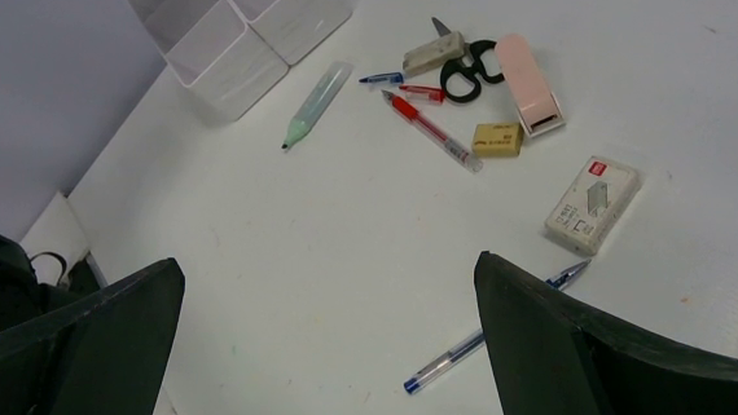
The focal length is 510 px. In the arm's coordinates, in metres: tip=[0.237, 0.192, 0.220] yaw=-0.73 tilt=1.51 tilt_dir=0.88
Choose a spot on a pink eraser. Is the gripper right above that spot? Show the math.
Pink eraser: at (540, 114)
Going straight down, the gripper lands at: (526, 409)
Gap right in the picture ~ 0.056 m
Gap up in the picture ~ 0.170 m
Picture right, in the arm's axes = (cos(yaw), sin(yaw)) = (cos(-0.73), sin(-0.73)) = (0.745, -0.667)
Picture up, in the arm's axes = (-sin(yaw), cos(yaw)) = (0.667, 0.745)
Move = gap right * picture right + gap up * picture up = 0.056 * (0.745, -0.667) + 0.170 * (0.667, 0.745) = (0.155, 0.089) m
New position = tip + move = (0.237, 0.192) + (0.155, 0.089) = (0.392, 0.281) m
Length of the move = sqrt(0.155**2 + 0.089**2) = 0.179 m
Lined up (within 0.02 m)? 0.179 >= 0.02, so no
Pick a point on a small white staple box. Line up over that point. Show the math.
Small white staple box: at (589, 210)
Going straight down, the gripper lands at: (526, 409)
Gap right in the picture ~ 0.065 m
Gap up in the picture ~ 0.098 m
Picture right, in the arm's axes = (cos(yaw), sin(yaw)) = (cos(-0.73), sin(-0.73)) = (0.745, -0.667)
Picture up, in the arm's axes = (-sin(yaw), cos(yaw)) = (0.667, 0.745)
Move = gap right * picture right + gap up * picture up = 0.065 * (0.745, -0.667) + 0.098 * (0.667, 0.745) = (0.114, 0.030) m
New position = tip + move = (0.237, 0.192) + (0.114, 0.030) = (0.351, 0.222) m
Length of the move = sqrt(0.114**2 + 0.030**2) = 0.118 m
Lined up to begin with (within 0.02 m)? 0.118 >= 0.02, so no
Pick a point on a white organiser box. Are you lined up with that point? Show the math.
White organiser box: at (218, 56)
Going straight down, the gripper lands at: (526, 409)
Gap right in the picture ~ -0.214 m
Gap up in the picture ~ 0.357 m
Picture right, in the arm's axes = (cos(yaw), sin(yaw)) = (cos(-0.73), sin(-0.73)) = (0.745, -0.667)
Picture up, in the arm's axes = (-sin(yaw), cos(yaw)) = (0.667, 0.745)
Move = gap right * picture right + gap up * picture up = -0.214 * (0.745, -0.667) + 0.357 * (0.667, 0.745) = (0.079, 0.409) m
New position = tip + move = (0.237, 0.192) + (0.079, 0.409) = (0.316, 0.601) m
Length of the move = sqrt(0.079**2 + 0.409**2) = 0.417 m
Lined up (within 0.02 m)? 0.417 >= 0.02, so no
